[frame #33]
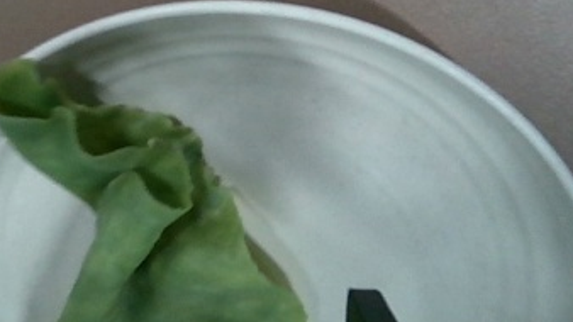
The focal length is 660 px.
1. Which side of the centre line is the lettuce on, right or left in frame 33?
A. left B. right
A
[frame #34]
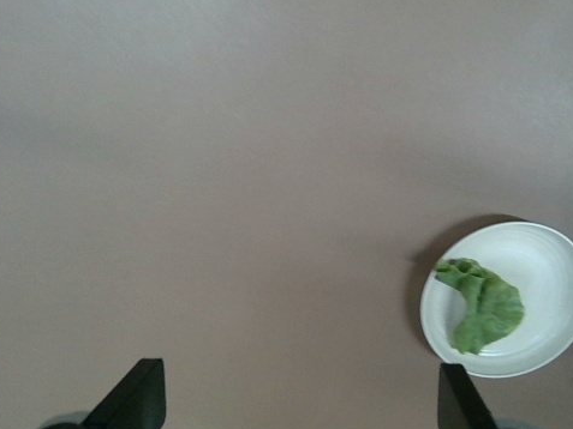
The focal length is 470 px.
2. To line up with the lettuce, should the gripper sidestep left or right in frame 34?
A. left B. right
B
